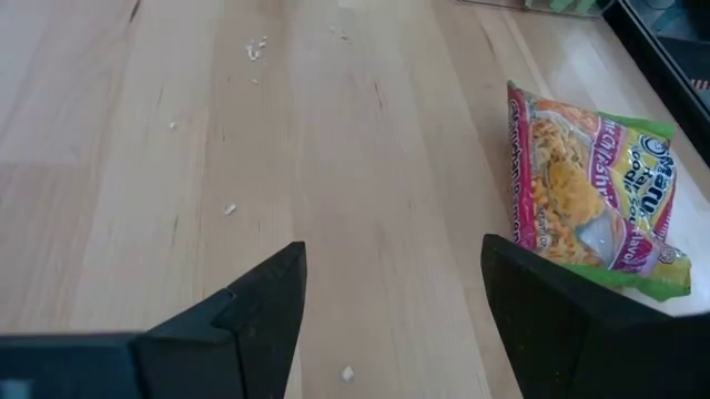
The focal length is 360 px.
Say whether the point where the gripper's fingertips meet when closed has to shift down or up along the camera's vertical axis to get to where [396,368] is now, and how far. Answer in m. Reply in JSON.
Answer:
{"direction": "down", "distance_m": 0.061}

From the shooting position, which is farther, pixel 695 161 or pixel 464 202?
pixel 695 161

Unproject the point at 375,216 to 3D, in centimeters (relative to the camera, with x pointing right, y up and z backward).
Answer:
(1.3, -0.9, -20.8)

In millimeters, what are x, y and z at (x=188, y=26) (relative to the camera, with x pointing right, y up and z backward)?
(-111, 117, -240)

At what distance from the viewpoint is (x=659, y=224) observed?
21.3 centimetres

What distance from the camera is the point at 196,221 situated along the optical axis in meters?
0.18

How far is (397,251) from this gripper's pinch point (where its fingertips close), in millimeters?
93

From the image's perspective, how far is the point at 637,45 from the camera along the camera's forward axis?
38.8 cm

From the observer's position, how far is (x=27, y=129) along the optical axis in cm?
17.8

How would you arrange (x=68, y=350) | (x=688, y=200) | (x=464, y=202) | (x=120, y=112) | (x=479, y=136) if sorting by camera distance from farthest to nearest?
(x=688, y=200)
(x=479, y=136)
(x=464, y=202)
(x=120, y=112)
(x=68, y=350)

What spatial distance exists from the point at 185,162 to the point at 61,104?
0.07 m

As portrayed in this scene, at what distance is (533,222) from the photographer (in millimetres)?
202

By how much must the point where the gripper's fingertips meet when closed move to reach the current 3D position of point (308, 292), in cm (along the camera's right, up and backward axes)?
(-3.2, -2.6, -6.7)

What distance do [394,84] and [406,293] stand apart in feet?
0.51

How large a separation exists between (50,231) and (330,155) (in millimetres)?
141

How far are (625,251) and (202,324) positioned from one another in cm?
22.5

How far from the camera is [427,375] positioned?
17.1cm

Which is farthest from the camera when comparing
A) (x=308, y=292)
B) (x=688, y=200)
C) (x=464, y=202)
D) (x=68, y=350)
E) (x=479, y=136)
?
(x=688, y=200)

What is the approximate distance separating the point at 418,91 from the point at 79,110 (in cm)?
21.4

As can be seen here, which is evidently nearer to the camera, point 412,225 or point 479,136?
point 412,225

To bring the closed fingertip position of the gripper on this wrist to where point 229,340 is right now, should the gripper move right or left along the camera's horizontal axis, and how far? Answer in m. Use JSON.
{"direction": "left", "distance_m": 0.030}

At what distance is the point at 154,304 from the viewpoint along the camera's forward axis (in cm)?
15.3

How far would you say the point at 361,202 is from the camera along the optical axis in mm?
210

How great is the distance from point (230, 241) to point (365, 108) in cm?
12.9

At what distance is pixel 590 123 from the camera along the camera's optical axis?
0.23 m

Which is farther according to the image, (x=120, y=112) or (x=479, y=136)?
(x=479, y=136)

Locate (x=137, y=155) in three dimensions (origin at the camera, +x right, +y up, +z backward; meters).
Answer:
(-0.113, 0.023, -0.187)
